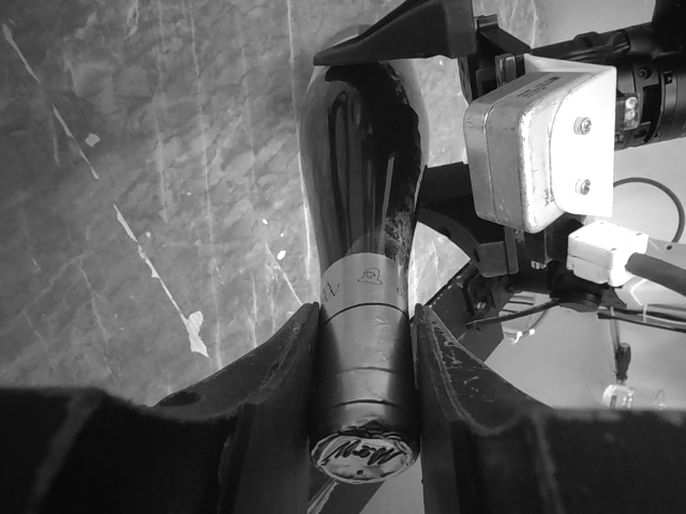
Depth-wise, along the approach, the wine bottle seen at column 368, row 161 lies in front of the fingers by 0.06 meters.
